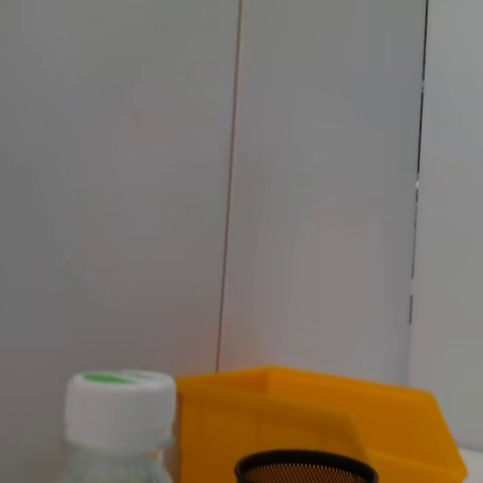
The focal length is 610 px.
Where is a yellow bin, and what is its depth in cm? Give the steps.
Pixel: (242, 413)
Edges: (180, 425), (446, 425)
Apparent size = 446 - 180 = 266 px
Physical size: about 22.6 cm
Distance = focal length * physical size / apparent size = 610 * 22.6 / 266 = 51.8 cm
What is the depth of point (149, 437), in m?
0.181
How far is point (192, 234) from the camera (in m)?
0.546
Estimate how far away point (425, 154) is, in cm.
90.9
